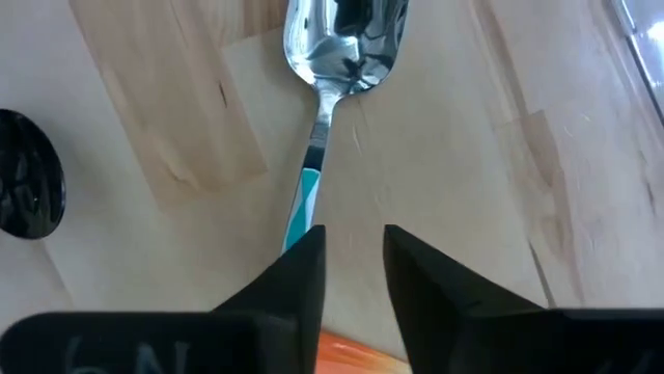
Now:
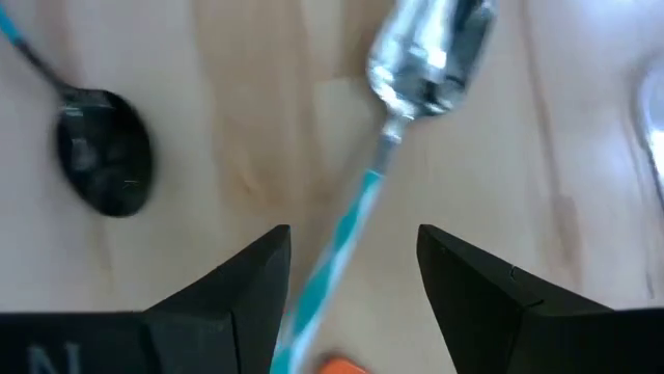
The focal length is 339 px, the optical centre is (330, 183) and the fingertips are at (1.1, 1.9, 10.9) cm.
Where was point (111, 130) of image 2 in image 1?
[11, 150]
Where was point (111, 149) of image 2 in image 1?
[17, 168]
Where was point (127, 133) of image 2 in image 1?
[25, 150]
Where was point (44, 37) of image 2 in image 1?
out of view
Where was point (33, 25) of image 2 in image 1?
out of view
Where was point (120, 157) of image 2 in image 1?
[24, 176]
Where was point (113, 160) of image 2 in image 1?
[19, 180]
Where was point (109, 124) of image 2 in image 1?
[8, 144]
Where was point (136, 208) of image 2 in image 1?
[50, 223]
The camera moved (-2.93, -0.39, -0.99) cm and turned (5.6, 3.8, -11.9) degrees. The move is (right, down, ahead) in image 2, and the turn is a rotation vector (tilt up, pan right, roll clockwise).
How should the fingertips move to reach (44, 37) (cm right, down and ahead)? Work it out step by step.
Same point in image 1: out of view, so can't triangulate
Estimated depth ≈ 12.4 cm
Right of the camera ≈ -10.6 cm
Down from the camera ≈ -5.4 cm
From the fingertips = (right, down, depth) - fingertips = (-10.6, -5.4, 12.4) - (1.1, 1.9, 10.9) = (-11.7, -7.3, 1.5) cm
If I closed now, would that point be between the fingertips? no
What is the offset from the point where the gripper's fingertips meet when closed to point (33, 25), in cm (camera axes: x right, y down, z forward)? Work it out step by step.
Same point in image 1: out of view, so can't triangulate
Estimated depth ≈ 12.3 cm
Right of the camera = (x - centre x) * depth / focal length = (33 - 330) * 12.3 / 339 = -10.8 cm
Down from the camera = (y - centre y) * depth / focal length = (25 - 183) * 12.3 / 339 = -5.7 cm
From the fingertips = (right, down, depth) - fingertips = (-10.8, -5.7, 12.3) - (1.1, 1.9, 10.9) = (-11.9, -7.6, 1.4) cm
If I closed now, would that point be between the fingertips? no
